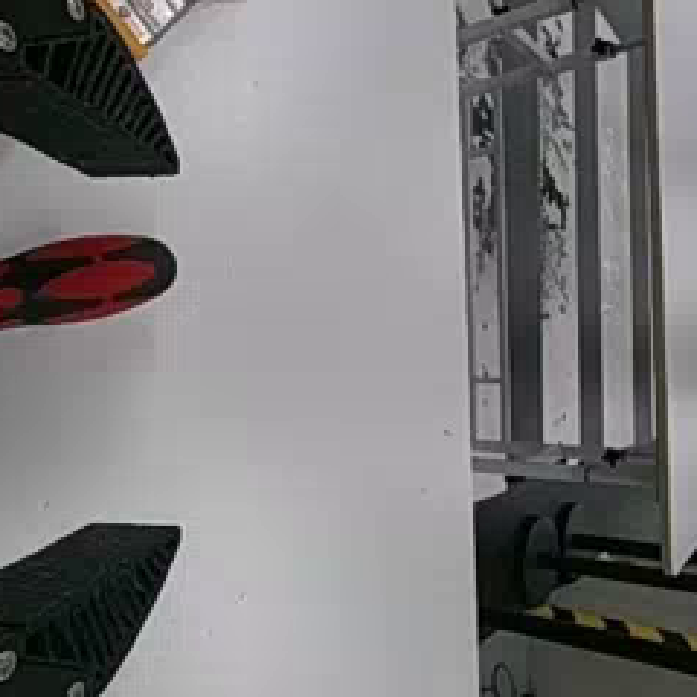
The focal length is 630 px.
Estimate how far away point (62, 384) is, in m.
0.224
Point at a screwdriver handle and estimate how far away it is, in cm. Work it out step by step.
Position in the image: (79, 280)
Endpoints: (21, 254), (34, 323)
Span in the image = √((34 − 21)² + (323 − 254)²) = 70 px
Actual span ≈ 1.9 cm
Distance = focal length × actual span / span in the image = 630 × 1.9 / 70 = 17.1 cm
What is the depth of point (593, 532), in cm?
286.9
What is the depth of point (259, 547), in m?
0.295
